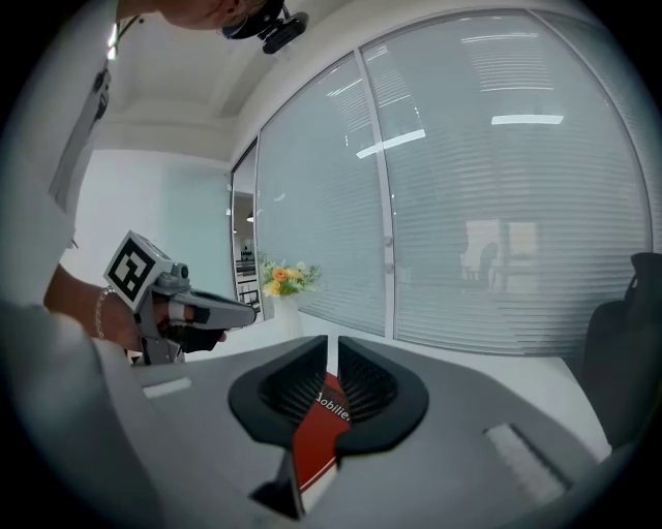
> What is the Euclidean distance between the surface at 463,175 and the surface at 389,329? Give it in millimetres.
The estimated distance from the surface at 389,329 to the surface at 463,175 is 586 millimetres.
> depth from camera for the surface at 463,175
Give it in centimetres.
The estimated depth of the surface at 463,175 from the camera is 35.9 centimetres.
